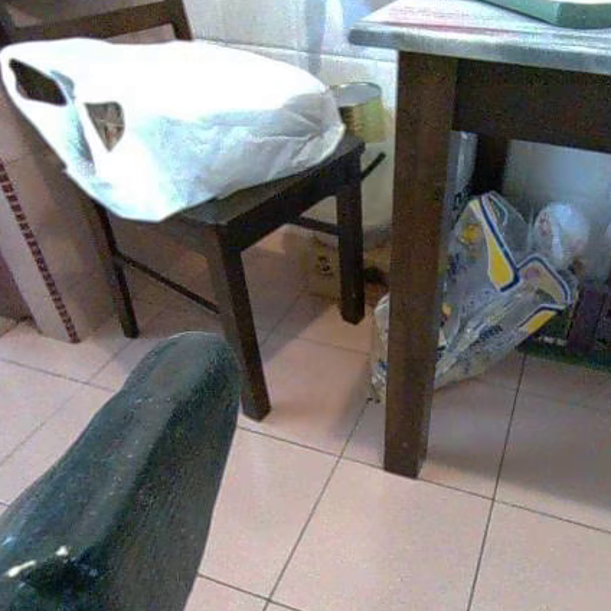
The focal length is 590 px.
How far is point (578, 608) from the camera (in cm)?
81.1
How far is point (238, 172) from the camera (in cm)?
81.9
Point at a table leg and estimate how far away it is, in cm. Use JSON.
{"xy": [422, 198], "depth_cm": 63.3}
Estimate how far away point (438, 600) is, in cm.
81.8
